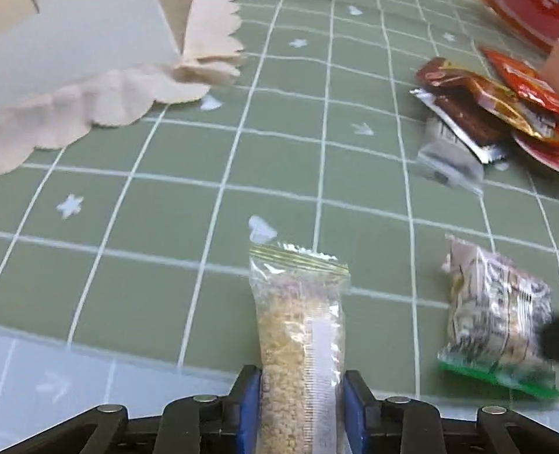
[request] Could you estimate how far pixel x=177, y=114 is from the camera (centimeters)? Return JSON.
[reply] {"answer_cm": 26.0}
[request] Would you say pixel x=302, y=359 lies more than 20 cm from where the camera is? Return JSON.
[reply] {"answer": false}
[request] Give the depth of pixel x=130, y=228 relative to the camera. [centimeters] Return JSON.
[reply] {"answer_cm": 20.4}
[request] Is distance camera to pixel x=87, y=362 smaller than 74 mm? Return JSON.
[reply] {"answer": false}
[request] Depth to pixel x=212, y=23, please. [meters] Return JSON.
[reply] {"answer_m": 0.334}
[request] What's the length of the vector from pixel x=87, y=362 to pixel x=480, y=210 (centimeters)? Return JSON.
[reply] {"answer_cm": 22.6}
